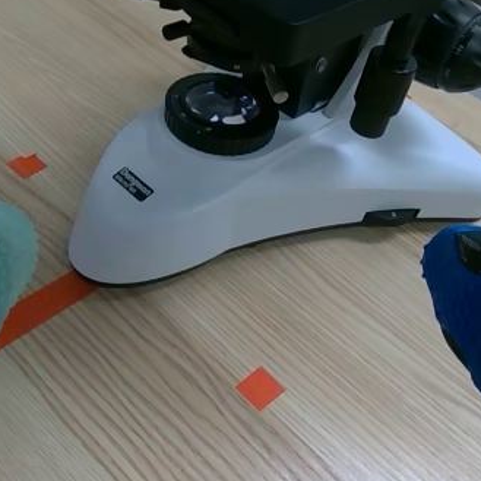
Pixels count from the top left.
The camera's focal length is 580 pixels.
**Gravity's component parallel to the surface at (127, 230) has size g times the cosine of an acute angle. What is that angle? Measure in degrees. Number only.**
32

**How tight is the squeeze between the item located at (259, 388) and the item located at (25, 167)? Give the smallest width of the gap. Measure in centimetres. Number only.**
19.7

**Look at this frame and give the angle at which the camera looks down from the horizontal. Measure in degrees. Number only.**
47

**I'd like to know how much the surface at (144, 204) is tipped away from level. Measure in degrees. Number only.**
22

